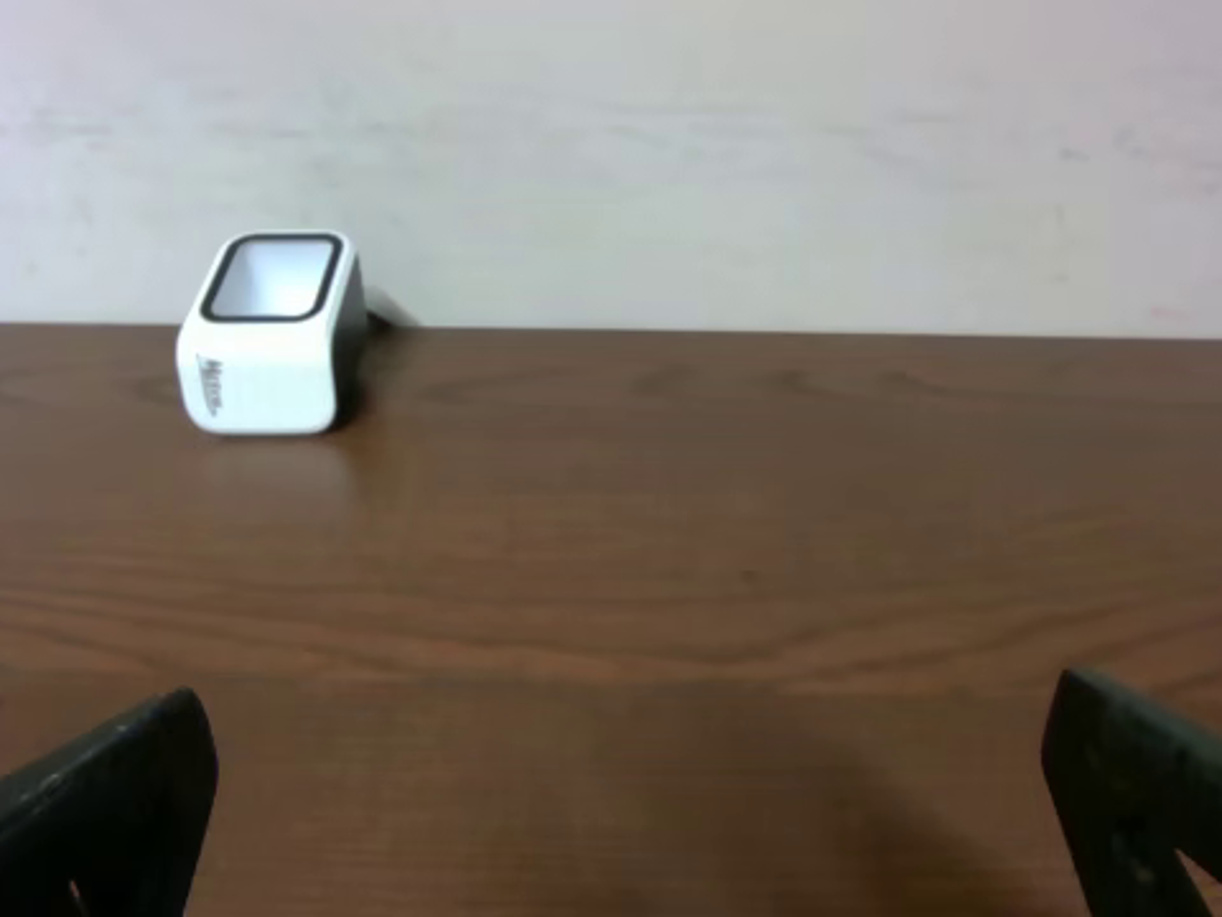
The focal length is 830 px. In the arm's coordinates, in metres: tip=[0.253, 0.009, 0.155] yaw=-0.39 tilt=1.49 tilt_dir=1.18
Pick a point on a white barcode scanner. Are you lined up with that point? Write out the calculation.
White barcode scanner: pixel (271, 334)
Where the gripper would land, going straight down: below the picture
Offset right in the picture ≈ -0.192 m
Offset up in the picture ≈ 0.362 m
Picture right, in the arm's axes = (cos(yaw), sin(yaw)) = (cos(-0.39), sin(-0.39)) = (0.925, -0.380)
Picture up, in the arm's axes = (-sin(yaw), cos(yaw)) = (0.380, 0.925)
Move = offset right * picture right + offset up * picture up = -0.192 * (0.925, -0.380) + 0.362 * (0.380, 0.925) = (-0.040, 0.408) m
Target = tip + move = (0.253, 0.009) + (-0.040, 0.408) = (0.213, 0.417) m
Length of the move = sqrt((-0.040)^2 + 0.408^2) = 0.410 m
Lined up (within 0.02 m)? 0.410 >= 0.02, so no
